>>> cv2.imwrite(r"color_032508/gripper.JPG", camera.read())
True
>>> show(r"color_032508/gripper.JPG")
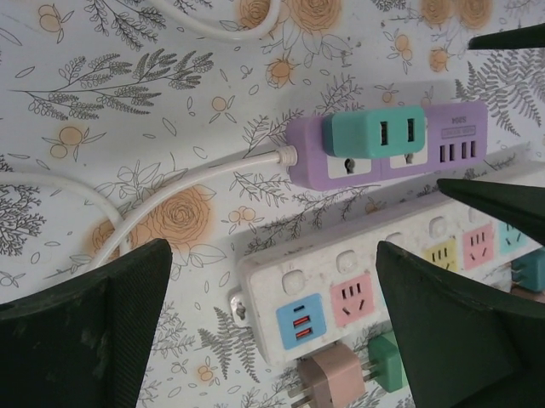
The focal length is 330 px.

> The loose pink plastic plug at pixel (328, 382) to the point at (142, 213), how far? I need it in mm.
Approx. 187 mm.
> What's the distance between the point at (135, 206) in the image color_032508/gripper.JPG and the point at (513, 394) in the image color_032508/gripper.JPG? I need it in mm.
Approx. 201 mm.
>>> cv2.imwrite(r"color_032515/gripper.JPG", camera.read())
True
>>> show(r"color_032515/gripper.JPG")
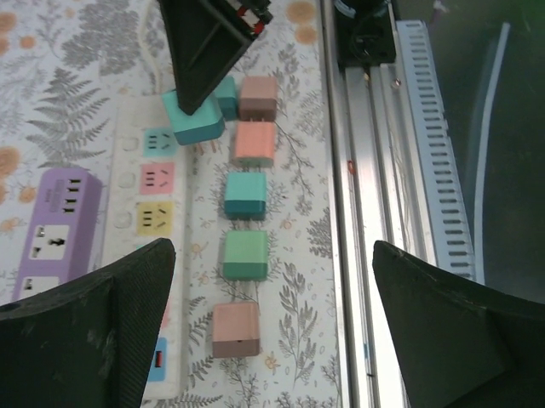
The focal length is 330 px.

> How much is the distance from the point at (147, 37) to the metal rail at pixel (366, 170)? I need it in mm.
Approx. 330 mm.
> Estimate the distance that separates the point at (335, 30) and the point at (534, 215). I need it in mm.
Approx. 311 mm.
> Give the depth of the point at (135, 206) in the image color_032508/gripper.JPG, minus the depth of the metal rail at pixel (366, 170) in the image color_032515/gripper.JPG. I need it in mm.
-153 mm.
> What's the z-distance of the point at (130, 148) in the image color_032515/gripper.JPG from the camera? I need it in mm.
Approx. 346 mm.
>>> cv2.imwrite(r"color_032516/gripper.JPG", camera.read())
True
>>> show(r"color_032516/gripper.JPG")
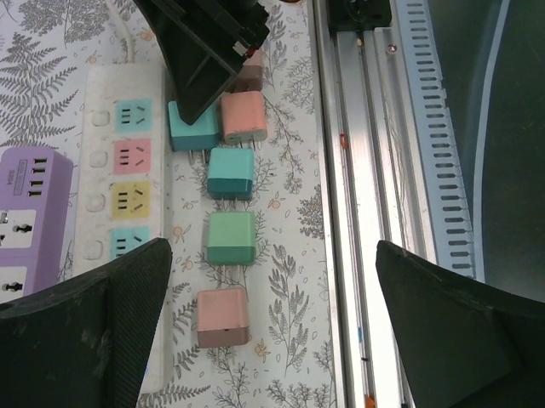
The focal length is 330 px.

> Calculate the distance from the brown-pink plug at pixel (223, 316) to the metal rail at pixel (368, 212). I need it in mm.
Approx. 164 mm.
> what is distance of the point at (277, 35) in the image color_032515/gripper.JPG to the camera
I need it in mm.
Approx. 427 mm.
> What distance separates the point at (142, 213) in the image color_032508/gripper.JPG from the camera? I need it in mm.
Approx. 204 mm.
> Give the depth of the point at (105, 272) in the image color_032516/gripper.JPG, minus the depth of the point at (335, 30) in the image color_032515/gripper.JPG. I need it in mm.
-320 mm.
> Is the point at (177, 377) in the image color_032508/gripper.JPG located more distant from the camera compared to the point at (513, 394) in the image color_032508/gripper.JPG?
Yes.
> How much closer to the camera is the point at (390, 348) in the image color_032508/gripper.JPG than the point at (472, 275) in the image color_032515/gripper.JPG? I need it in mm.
44 mm.
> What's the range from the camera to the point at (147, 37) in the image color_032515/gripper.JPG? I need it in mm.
Approx. 434 mm.
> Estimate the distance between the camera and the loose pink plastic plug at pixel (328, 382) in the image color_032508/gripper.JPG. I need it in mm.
Approx. 254 mm.
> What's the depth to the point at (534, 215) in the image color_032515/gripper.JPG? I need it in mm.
Approx. 342 mm.
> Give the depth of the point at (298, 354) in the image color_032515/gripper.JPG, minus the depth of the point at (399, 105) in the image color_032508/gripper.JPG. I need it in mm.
43 mm.
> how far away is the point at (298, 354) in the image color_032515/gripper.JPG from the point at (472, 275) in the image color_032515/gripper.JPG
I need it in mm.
Approx. 187 mm.
